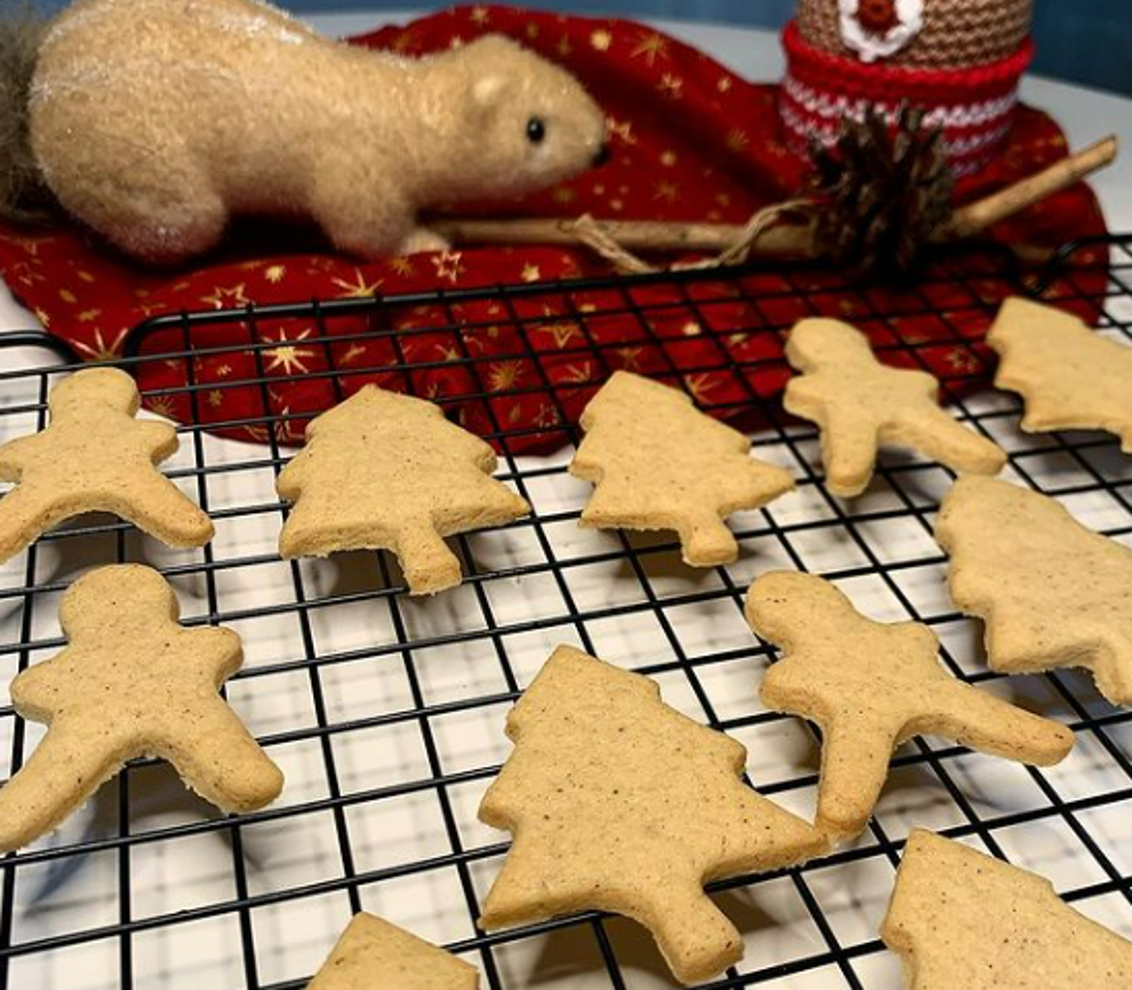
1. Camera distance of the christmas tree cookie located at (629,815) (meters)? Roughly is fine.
0.39 m
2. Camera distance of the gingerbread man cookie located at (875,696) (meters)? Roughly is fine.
0.42 m
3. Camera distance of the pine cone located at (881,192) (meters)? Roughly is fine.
0.55 m
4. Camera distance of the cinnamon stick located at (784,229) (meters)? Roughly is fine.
0.57 m
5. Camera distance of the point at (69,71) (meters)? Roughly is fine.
0.54 m
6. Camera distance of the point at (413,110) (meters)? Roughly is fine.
0.55 m
